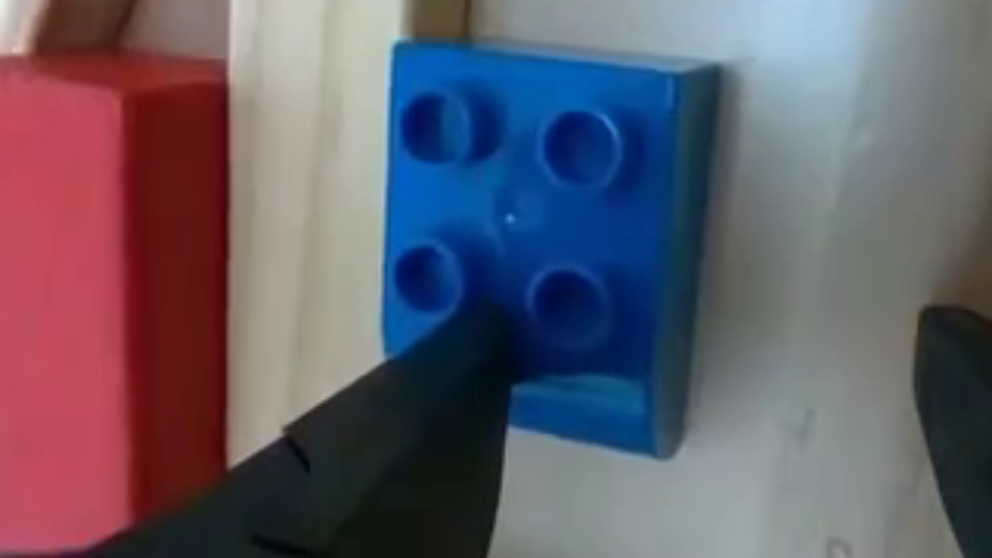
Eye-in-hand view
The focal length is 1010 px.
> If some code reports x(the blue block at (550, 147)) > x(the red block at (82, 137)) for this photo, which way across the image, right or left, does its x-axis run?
Right
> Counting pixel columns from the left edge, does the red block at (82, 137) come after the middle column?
No
